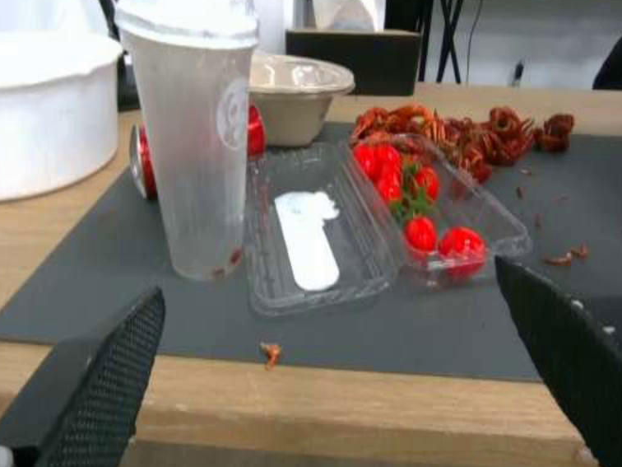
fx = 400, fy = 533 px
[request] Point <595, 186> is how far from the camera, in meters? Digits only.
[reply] 0.456
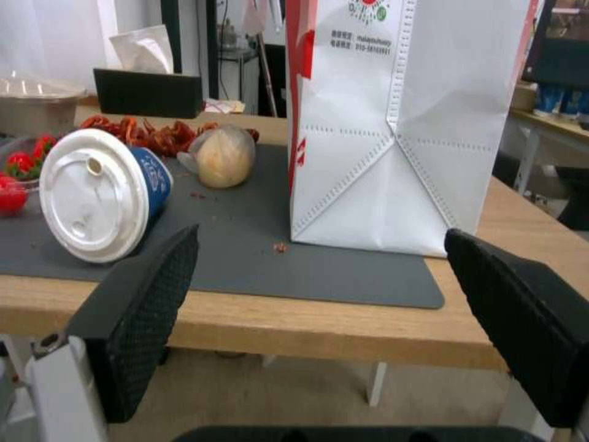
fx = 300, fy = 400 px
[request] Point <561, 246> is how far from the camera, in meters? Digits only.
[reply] 0.390
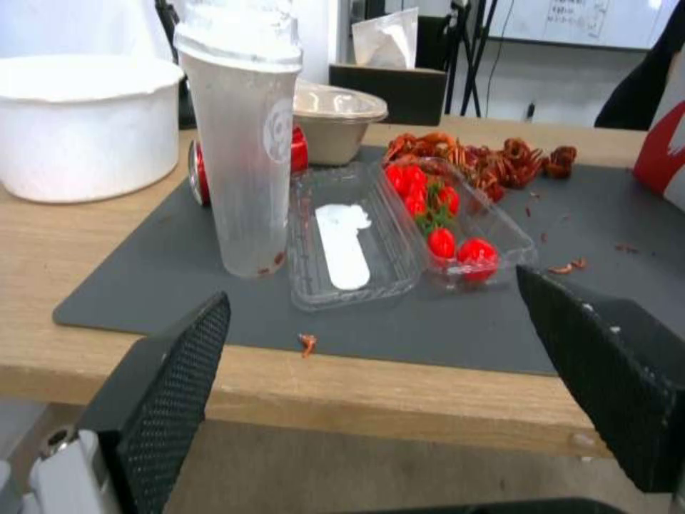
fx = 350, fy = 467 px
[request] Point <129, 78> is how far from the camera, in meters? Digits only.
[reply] 0.491
